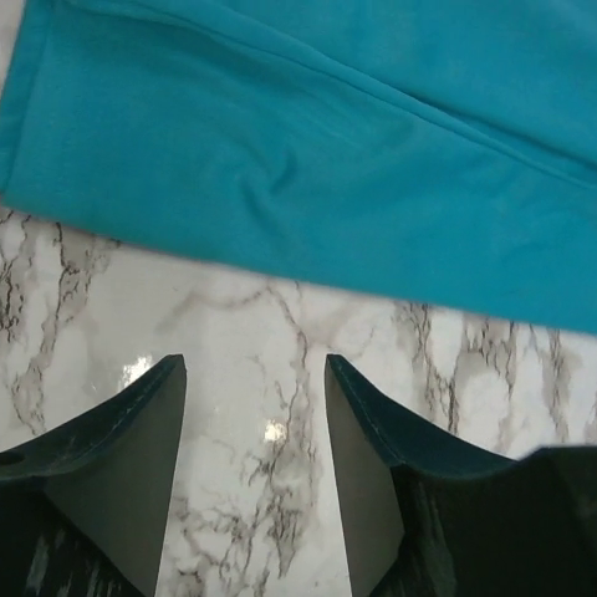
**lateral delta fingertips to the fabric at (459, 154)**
4.1 in to the right, roughly.

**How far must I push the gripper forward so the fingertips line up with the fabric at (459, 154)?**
Looks like 5.6 in.

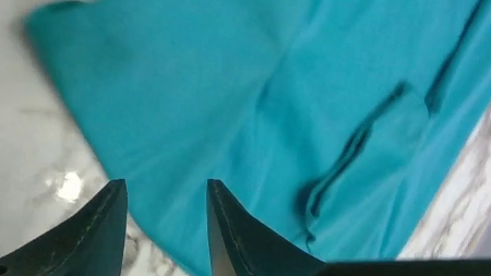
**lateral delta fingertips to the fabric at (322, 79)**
3.9 in to the right, roughly.

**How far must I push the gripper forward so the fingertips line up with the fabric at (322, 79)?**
Looks like 5.0 in.

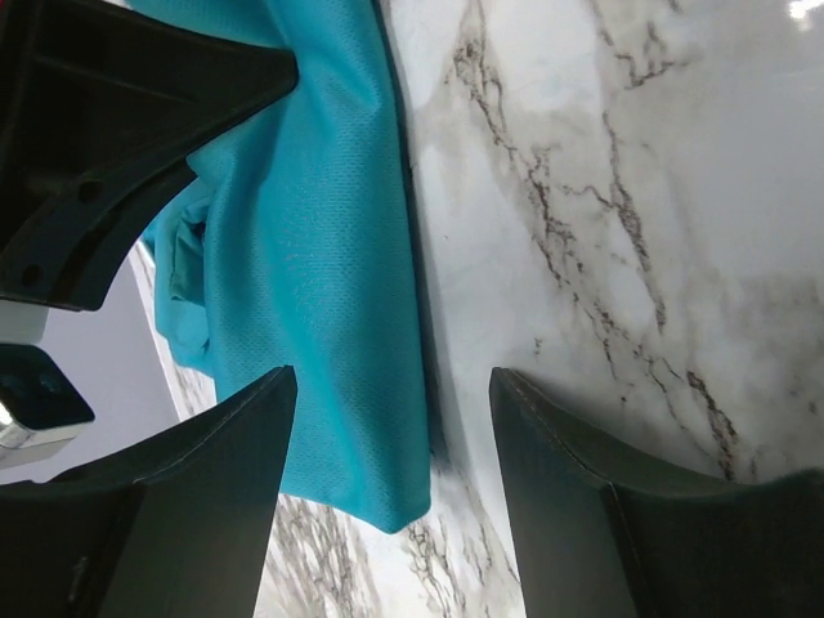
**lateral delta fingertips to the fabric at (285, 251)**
1.5 in to the left, roughly.

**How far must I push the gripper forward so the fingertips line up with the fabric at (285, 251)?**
Looks like 1.8 in.

